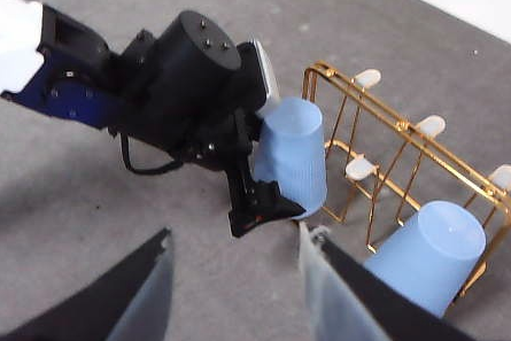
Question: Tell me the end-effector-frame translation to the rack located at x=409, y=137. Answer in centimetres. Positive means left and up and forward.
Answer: (-14.3, -8.7, 30.4)

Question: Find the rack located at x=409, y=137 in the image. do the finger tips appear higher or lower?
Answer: lower

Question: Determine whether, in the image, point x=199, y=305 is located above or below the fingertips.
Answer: below

